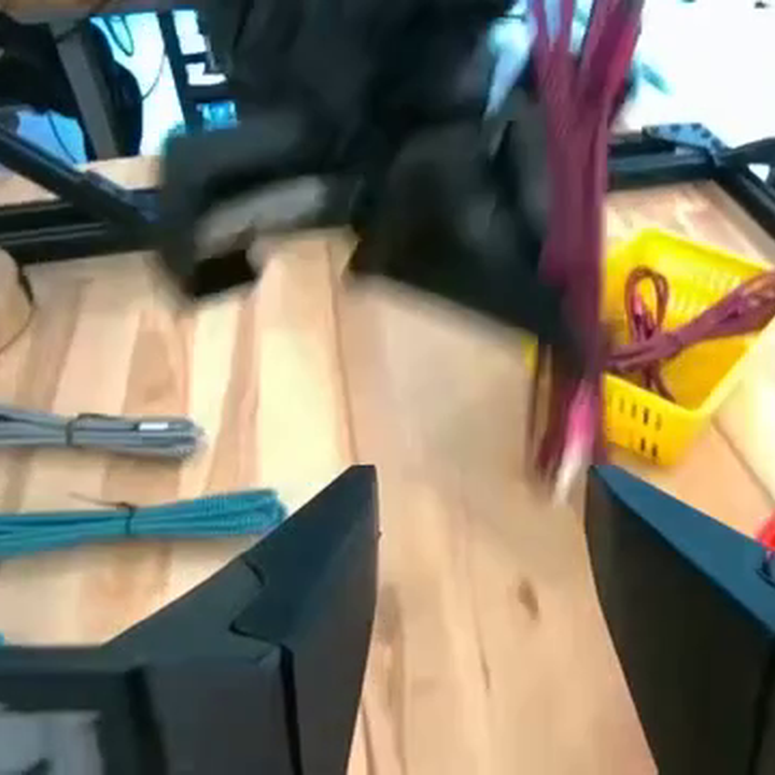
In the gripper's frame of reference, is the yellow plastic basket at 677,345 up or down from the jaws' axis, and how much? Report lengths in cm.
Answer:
6.1 cm down.
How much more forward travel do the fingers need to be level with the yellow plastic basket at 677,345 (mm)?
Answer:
279 mm.
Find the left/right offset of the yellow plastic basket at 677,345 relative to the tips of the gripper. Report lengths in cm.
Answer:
12.7 cm to the right.
